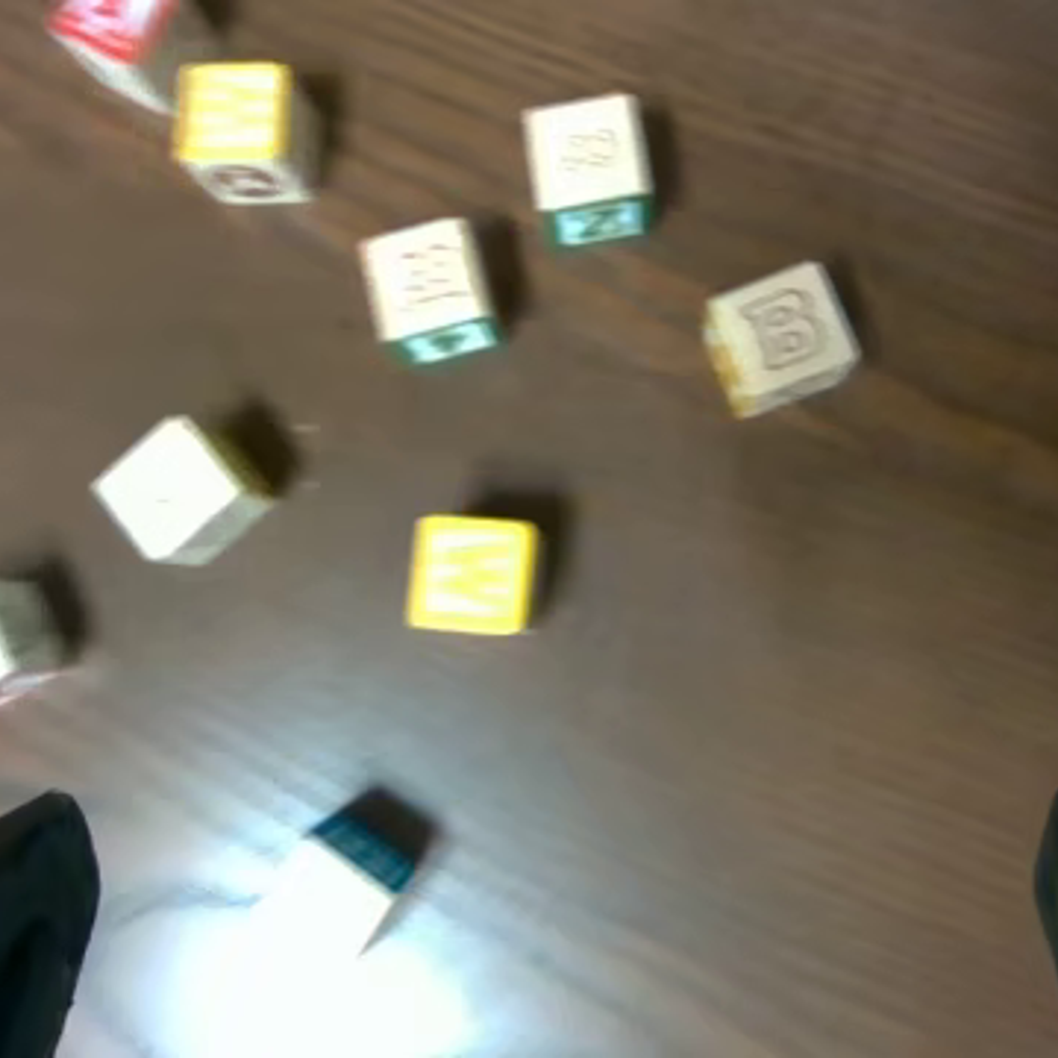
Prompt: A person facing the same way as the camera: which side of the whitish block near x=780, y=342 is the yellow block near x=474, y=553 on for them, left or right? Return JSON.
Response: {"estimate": "left"}

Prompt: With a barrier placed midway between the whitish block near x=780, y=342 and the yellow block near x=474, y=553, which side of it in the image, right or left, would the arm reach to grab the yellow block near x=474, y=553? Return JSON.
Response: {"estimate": "left"}

